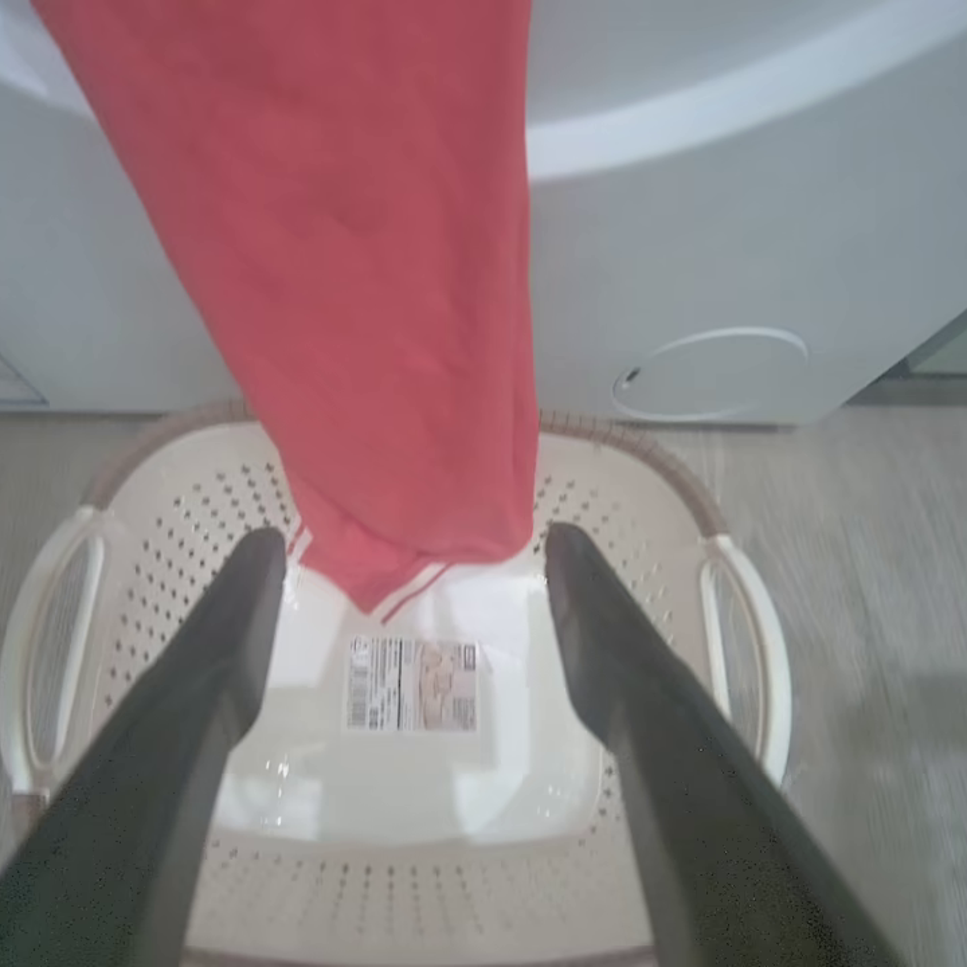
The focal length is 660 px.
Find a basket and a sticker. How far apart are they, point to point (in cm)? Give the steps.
Basket: pixel (421, 848), depth ≈ 39.2 cm
Sticker: pixel (410, 676), depth ≈ 43.7 cm
Difference in the image plane ≈ 9.3 cm
Depth difference = 43.7 − 39.2 = 4.5 cm
Straight-line distance = √(difference in the image plane² + depth difference²) = √(9.3² + 4.5²) = 10.3 cm
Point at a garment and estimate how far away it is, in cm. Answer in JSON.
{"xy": [313, 118], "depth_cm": 20.9}
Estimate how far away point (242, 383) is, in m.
0.288
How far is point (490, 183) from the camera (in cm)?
22.7
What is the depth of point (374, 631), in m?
0.446
